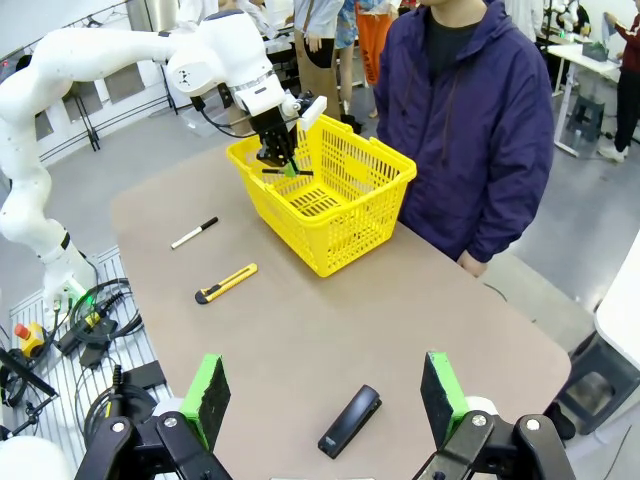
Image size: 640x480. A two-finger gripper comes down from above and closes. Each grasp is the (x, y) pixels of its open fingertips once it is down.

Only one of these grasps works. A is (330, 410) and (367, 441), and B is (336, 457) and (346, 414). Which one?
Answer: A

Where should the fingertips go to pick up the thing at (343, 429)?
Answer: [[335, 414], [363, 435]]

